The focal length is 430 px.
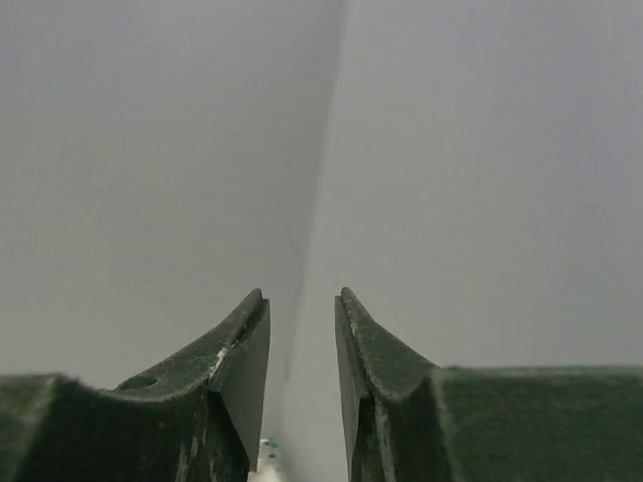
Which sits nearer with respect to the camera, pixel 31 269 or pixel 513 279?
pixel 513 279

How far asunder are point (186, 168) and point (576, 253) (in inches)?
16.33

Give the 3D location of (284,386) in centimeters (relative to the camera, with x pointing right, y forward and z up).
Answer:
(-6.7, 77.2, -26.4)

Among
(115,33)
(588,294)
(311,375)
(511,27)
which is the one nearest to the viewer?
(588,294)

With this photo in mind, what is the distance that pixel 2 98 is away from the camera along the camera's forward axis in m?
0.396

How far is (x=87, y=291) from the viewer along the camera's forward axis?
51.4cm

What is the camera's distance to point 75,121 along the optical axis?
433 mm

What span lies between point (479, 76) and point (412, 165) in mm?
113

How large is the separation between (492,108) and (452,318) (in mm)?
204

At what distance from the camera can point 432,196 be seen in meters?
0.441

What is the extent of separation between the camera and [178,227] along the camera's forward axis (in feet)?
1.768

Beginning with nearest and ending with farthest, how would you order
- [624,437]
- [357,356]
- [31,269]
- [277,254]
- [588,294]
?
1. [624,437]
2. [357,356]
3. [588,294]
4. [31,269]
5. [277,254]

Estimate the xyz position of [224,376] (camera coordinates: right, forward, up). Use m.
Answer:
(-0.018, 0.077, -0.025)

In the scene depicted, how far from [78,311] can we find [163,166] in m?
0.208

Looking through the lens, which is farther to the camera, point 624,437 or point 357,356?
point 357,356

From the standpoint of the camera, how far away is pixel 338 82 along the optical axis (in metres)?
0.564

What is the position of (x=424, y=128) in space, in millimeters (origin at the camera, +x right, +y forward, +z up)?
(106, 444, 117)

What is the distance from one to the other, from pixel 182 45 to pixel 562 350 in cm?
46.4

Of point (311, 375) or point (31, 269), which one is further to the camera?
point (311, 375)

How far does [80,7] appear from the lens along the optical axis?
1.300ft

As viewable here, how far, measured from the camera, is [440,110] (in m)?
0.423

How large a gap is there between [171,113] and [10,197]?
185 mm

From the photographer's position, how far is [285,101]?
0.542 meters
